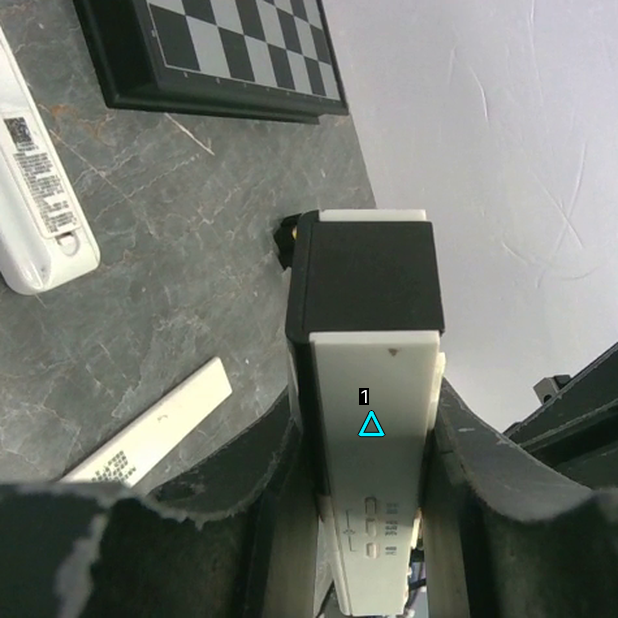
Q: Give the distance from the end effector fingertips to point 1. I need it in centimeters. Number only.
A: 5.1
